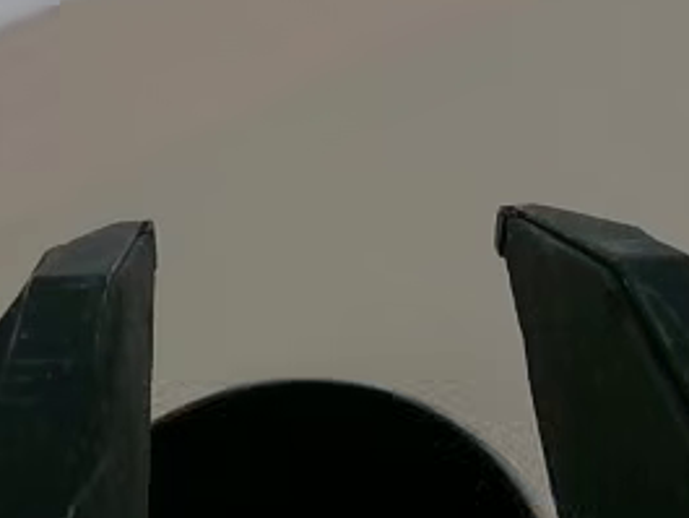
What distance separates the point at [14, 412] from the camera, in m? 0.067m
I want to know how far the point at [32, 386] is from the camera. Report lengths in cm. 6.8cm
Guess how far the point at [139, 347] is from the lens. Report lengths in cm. 8.7cm
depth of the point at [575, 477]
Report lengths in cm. 9.0cm
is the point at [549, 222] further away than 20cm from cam No
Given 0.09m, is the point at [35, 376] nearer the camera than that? Yes
